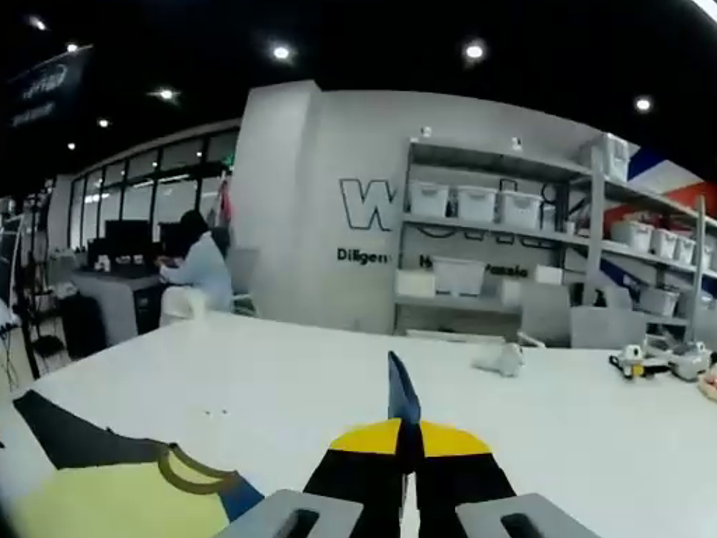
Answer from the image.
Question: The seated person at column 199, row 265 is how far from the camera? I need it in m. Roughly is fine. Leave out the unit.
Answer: 2.0

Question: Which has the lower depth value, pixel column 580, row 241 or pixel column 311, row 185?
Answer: pixel column 580, row 241

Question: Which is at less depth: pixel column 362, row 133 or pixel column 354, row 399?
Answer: pixel column 354, row 399

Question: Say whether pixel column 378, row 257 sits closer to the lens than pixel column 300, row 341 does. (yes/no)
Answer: no

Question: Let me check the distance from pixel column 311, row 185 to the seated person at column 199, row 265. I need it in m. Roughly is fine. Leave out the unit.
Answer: 1.3

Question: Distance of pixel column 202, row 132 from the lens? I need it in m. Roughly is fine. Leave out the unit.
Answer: 3.3

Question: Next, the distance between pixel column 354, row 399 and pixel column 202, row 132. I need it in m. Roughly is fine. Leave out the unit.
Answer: 4.1

